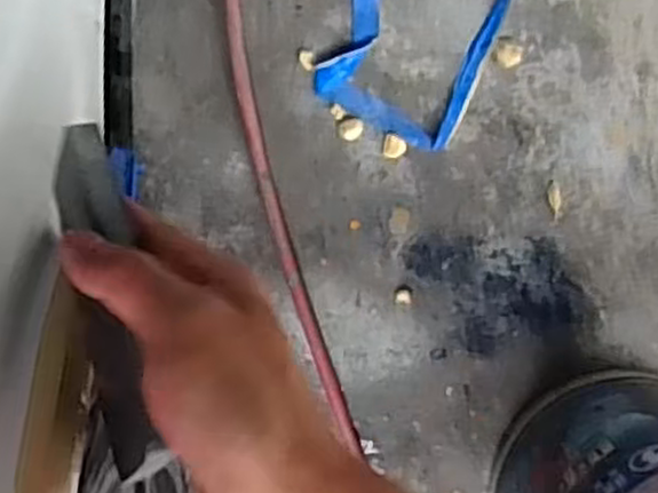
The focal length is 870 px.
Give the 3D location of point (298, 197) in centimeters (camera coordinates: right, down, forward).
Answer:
(-3.0, -4.9, 86.1)

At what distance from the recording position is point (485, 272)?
0.875 metres

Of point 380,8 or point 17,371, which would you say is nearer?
point 17,371

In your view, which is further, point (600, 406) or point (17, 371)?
point (600, 406)

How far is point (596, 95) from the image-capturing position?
2.808 ft

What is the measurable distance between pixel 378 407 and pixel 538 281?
0.669ft

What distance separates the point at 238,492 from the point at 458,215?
2.103 feet

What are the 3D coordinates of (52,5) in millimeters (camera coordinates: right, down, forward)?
(-161, -141, 501)

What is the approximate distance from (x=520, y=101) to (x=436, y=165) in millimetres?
104

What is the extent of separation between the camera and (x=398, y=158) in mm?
856

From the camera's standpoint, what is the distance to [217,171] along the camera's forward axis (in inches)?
33.79

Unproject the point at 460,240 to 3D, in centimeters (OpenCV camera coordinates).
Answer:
(13.2, -0.7, 87.1)

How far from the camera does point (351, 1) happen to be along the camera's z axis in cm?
83.7

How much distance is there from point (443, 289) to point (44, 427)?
0.615 metres

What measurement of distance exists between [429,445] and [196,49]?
0.459 m

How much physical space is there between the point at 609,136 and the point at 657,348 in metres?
0.219

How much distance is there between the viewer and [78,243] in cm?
28.6

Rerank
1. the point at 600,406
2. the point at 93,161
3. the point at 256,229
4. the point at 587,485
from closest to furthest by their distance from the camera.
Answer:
the point at 93,161 → the point at 587,485 → the point at 600,406 → the point at 256,229

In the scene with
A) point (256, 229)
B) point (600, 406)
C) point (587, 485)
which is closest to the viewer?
point (587, 485)

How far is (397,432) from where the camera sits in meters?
0.891

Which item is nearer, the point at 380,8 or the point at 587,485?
the point at 587,485

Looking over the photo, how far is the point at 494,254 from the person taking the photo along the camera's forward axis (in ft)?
2.869

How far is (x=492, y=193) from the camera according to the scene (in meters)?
0.866
